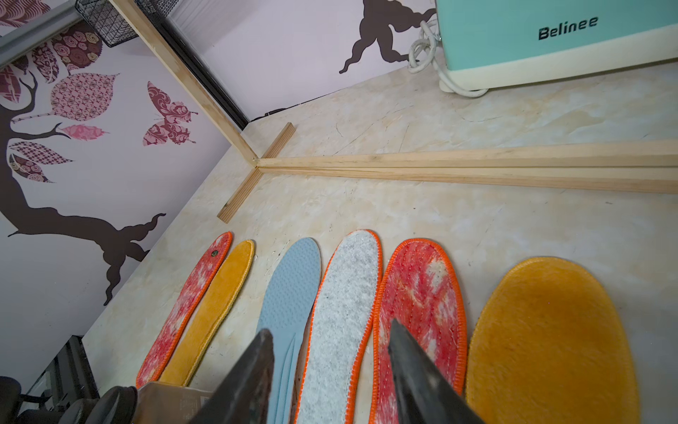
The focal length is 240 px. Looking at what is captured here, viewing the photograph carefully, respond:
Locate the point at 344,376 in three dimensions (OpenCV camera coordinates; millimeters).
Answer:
(12, 142, 209)

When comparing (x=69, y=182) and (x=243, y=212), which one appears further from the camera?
(x=69, y=182)

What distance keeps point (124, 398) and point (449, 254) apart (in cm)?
30.3

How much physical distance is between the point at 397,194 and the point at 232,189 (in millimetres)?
439

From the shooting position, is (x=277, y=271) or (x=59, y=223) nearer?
(x=277, y=271)

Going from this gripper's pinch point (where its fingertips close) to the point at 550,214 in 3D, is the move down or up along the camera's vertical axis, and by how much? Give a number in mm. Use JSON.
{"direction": "up", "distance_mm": 42}

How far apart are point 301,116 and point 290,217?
0.337 m

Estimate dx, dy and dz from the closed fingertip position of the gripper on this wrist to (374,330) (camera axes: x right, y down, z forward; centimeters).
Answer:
(4.0, 5.7, 12.3)

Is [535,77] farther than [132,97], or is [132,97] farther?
[132,97]

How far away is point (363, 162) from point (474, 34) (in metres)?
0.195

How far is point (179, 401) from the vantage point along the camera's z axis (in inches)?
8.88

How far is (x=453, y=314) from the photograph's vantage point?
0.192 m

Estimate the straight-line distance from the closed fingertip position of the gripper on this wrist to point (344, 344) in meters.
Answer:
0.149

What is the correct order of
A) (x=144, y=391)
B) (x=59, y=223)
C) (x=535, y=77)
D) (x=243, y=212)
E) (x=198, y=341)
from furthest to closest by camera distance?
(x=59, y=223), (x=243, y=212), (x=198, y=341), (x=535, y=77), (x=144, y=391)

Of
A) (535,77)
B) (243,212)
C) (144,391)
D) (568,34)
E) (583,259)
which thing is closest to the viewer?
(583,259)

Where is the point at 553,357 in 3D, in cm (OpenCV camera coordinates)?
(14.3, 9.2, 15.2)

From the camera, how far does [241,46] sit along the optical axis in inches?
26.96

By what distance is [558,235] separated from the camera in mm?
193

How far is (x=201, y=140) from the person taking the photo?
0.804 meters

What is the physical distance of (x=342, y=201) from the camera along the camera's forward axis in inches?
13.98

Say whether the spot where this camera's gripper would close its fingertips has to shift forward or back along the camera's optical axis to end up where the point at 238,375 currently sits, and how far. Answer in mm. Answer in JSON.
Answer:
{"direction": "back", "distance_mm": 26}

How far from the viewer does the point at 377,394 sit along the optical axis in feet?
0.618

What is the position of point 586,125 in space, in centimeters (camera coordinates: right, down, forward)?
(25.3, -7.2, 23.5)

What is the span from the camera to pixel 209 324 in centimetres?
33.7

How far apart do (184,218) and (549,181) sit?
0.728m

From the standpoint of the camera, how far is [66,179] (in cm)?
56.6

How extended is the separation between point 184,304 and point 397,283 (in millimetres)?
358
